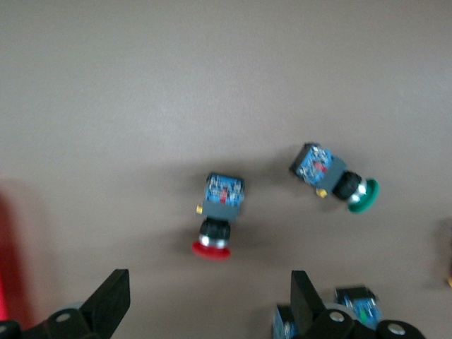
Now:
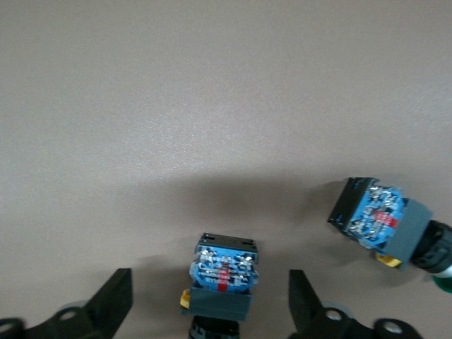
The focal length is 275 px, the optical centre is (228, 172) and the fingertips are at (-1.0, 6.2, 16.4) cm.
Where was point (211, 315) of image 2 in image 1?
[215, 217]
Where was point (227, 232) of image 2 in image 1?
[226, 172]
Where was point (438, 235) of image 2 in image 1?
[348, 178]
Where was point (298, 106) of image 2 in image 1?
[276, 94]
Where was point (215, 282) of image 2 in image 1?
[218, 198]
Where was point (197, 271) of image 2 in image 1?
[208, 191]
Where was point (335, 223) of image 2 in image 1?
[292, 170]
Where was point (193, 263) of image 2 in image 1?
[206, 187]
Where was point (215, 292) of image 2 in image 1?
[218, 204]
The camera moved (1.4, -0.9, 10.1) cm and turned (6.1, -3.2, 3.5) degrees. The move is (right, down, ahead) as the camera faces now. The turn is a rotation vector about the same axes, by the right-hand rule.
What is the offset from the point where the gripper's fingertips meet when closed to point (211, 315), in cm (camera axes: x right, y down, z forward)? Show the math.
In image 1: (215, 217)
Lens distortion: small
Corrected for the turn = (215, 217) rotated by (-6.1, 3.2, -3.5) degrees = (234, 248)
Disparity in y = 248 − 315 = -67 px
Pixels from centre = 248 − 172 = 76 px
Depth = (focal length × move down − pixels from centre × move ahead) / disparity = (275 × (-0.9) − 76 × 10.1) / (-67) = (-247.5 − 767.6) / (-67) = -1015.1 / (-67) = 15.2 cm
Right of the camera = (x − centre x) × depth / focal length = (211 − 228) × 15.2 / 275 = -0.9 cm
Down from the camera = (y − centre y) × depth / focal length = (315 − 172) × 15.2 / 275 = 7.9 cm
Offset = (right, down, depth) − fingertips = (-0.9, 7.9, 15.2) − (-1.0, 6.2, 16.4) = (0.1, 1.7, -1.2) cm
Is that point where the fingertips would close? maybe
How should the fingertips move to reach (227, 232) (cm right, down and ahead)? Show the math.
In image 1: (226, 172)
Lens distortion: small
Corrected for the turn = (226, 172) rotated by (-6.1, 3.2, -3.5) degrees = (242, 201)
Disparity in y = 201 − 232 = -31 px
Pixels from centre = 201 − 172 = 29 px
Depth = (focal length × move down − pixels from centre × move ahead) / disparity = (275 × (-0.9) − 29 × 10.1) / (-31) = (-247.5 − 292.9) / (-31) = -540.4 / (-31) = 17.4 cm
Right of the camera = (x − centre x) × depth / focal length = (227 − 228) × 17.4 / 275 = -0.1 cm
Down from the camera = (y − centre y) × depth / focal length = (232 − 172) × 17.4 / 275 = 3.8 cm
Offset = (right, down, depth) − fingertips = (-0.1, 3.8, 17.4) − (-1.0, 6.2, 16.4) = (0.9, -2.4, 1.0) cm
Is that point where the fingertips would close? no
